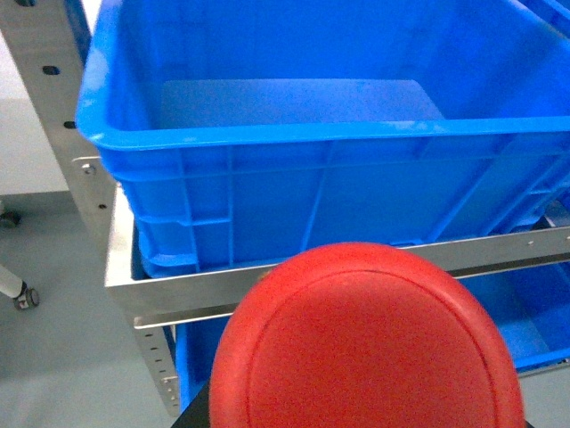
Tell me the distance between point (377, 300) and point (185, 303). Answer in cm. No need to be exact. Approximately 28 cm.
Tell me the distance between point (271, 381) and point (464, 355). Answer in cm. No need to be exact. Approximately 4 cm.
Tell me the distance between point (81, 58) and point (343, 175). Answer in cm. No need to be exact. Approximately 23 cm.
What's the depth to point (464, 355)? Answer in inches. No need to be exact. Approximately 3 in.
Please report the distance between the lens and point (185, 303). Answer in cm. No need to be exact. Approximately 33 cm.
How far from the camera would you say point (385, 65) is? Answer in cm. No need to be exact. Approximately 54 cm.
